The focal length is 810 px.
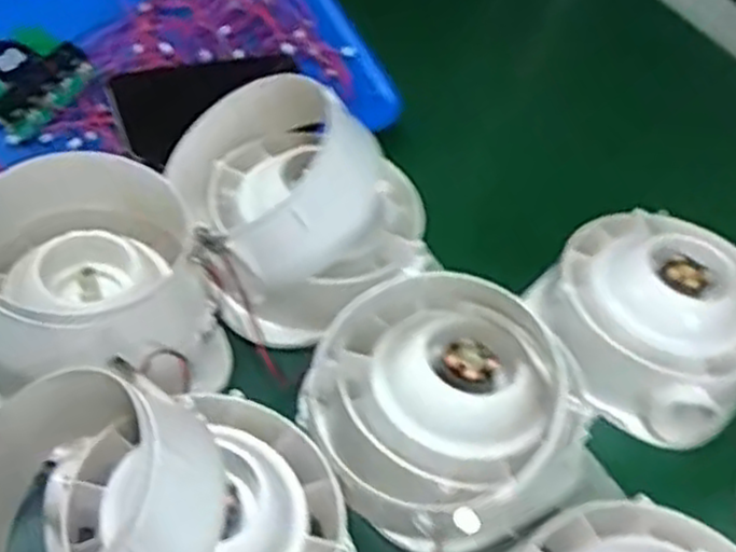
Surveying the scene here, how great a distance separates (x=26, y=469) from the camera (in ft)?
1.19

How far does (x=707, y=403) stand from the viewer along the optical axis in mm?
474

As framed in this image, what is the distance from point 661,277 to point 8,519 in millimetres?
387

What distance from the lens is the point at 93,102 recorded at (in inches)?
21.78

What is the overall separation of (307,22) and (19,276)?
1.060ft

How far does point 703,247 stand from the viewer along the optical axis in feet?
1.69

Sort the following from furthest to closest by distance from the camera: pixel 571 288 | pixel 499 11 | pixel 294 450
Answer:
pixel 499 11 > pixel 571 288 > pixel 294 450

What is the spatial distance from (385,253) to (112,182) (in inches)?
6.31

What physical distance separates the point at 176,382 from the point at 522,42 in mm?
727

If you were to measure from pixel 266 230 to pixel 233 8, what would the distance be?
10.33 inches

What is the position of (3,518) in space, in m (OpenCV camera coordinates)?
(-0.176, 0.117, 0.359)

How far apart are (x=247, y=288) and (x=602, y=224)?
23.5 cm

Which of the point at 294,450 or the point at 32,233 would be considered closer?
the point at 294,450

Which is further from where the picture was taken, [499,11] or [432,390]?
[499,11]

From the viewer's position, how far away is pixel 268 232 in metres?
0.42

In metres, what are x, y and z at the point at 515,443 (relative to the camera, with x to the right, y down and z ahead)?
(0.071, 0.084, 0.410)

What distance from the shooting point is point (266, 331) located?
473mm

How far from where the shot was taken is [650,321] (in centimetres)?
50.1

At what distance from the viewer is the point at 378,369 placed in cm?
42.6

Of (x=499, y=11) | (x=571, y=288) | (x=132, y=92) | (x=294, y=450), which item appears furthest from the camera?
(x=499, y=11)

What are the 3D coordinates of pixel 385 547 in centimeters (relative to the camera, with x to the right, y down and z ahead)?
(0.8, 13.5, 39.4)

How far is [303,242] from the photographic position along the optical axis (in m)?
0.43
